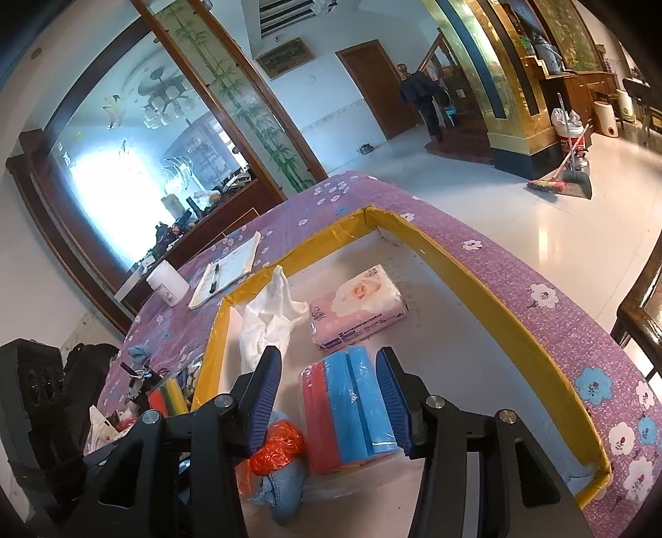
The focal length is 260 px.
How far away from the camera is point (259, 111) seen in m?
1.08

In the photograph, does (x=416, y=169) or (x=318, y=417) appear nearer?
(x=318, y=417)

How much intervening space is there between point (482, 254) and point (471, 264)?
16mm

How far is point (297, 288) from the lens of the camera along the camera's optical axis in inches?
12.28

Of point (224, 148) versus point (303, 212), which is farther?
point (224, 148)

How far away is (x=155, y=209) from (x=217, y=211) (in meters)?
0.52

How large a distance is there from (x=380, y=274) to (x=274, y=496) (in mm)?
179

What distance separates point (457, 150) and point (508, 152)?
2.983 feet

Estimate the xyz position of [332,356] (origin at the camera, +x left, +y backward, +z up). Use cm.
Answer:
(-0.4, -17.6, -5.0)

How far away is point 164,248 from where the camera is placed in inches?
48.47

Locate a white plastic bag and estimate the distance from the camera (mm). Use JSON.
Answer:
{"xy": [269, 318], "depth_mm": 222}

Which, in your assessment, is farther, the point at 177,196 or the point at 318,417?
the point at 177,196

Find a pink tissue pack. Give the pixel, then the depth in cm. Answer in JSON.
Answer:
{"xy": [356, 306], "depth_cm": 19.2}

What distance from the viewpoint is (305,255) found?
30.8cm

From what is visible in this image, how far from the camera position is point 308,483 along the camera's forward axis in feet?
0.41

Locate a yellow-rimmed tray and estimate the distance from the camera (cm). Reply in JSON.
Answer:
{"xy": [484, 293], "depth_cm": 11.9}

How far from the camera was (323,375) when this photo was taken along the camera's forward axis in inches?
6.56

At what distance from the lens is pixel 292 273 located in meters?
0.32

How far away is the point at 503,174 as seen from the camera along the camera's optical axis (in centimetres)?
155.0

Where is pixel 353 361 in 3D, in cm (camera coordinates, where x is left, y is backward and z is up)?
(-1.8, -16.5, -5.1)
